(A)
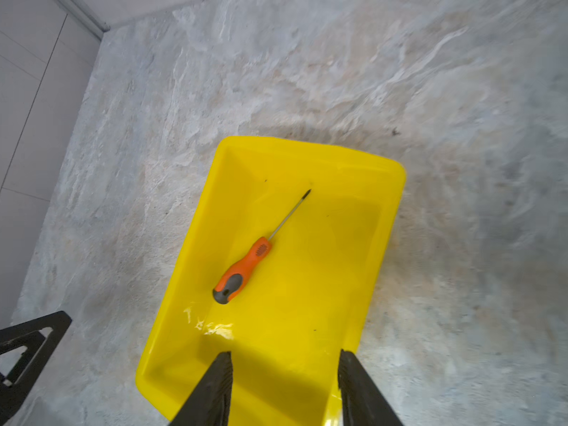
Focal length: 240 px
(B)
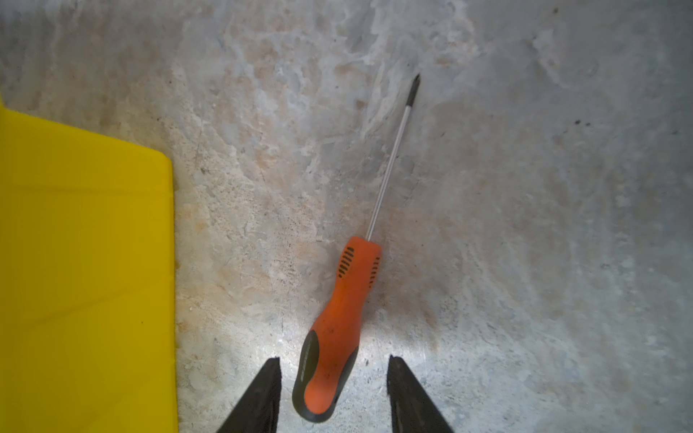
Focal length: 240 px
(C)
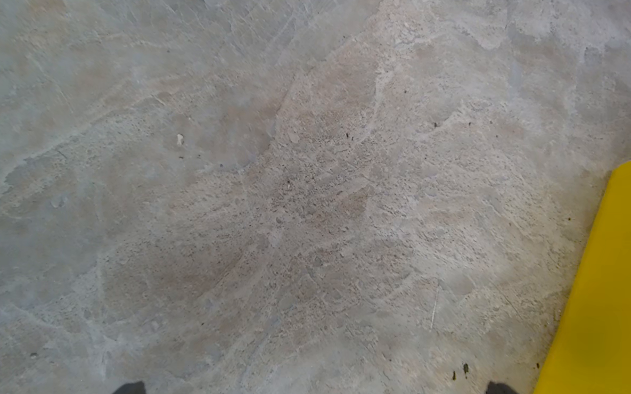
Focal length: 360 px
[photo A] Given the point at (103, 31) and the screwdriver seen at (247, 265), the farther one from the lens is the point at (103, 31).
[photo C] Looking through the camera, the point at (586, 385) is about 17.1 cm away.
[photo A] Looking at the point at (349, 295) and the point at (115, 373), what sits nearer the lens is the point at (349, 295).
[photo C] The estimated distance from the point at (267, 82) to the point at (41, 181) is 10.7 cm.
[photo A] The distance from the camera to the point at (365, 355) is 22.1 cm.
